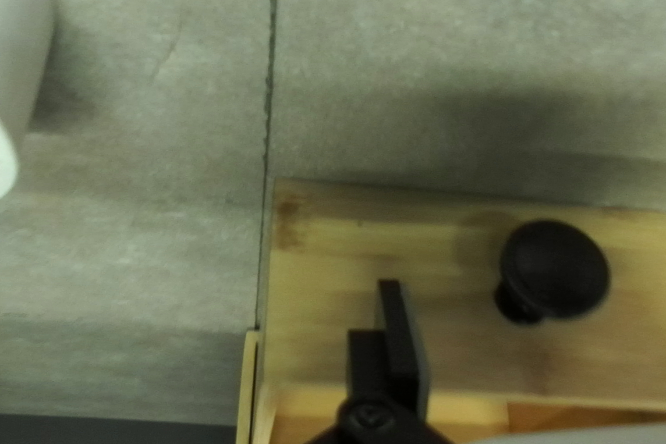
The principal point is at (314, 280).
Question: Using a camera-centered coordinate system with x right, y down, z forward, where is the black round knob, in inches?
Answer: (2.4, -0.1, 6.3)

